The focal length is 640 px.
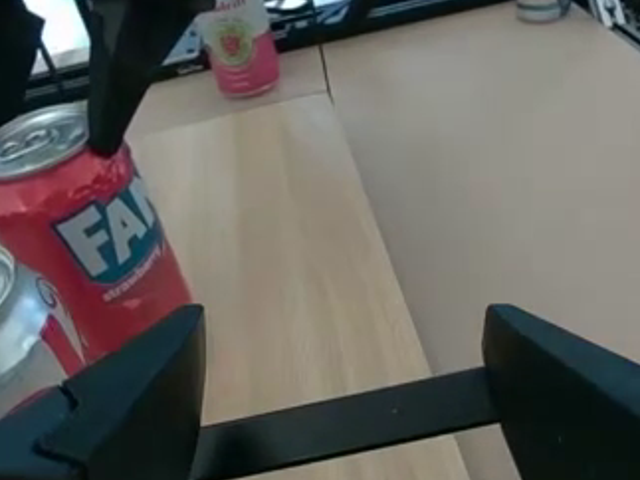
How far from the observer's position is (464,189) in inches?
18.32

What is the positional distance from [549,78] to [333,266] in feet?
1.089

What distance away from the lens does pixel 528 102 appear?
0.542m

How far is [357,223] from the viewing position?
0.374 metres

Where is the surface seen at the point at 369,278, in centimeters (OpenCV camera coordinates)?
(2.5, 2.0, 33.6)

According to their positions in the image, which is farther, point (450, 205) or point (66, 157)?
point (450, 205)

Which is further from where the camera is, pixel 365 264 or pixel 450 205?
pixel 450 205

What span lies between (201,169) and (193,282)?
12.0 centimetres

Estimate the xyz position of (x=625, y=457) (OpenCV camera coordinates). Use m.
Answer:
(0.033, 0.023, 0.072)

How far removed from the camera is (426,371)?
0.934 ft

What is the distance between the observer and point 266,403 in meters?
0.289

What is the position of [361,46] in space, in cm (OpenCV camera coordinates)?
(4.4, -21.0, 69.2)

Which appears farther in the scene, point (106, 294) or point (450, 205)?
point (450, 205)

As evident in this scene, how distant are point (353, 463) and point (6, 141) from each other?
19.8 centimetres

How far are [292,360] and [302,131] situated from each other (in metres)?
0.214

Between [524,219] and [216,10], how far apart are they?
34.3 cm

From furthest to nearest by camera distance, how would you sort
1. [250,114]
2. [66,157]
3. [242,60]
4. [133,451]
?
[242,60] > [250,114] > [66,157] > [133,451]

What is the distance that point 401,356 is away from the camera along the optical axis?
29.3 cm

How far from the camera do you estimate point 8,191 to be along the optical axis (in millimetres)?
247

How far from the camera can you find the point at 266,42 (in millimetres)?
622

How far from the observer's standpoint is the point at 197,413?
0.096 meters

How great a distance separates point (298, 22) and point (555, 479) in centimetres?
67.8

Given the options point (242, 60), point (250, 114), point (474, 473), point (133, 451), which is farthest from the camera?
point (242, 60)
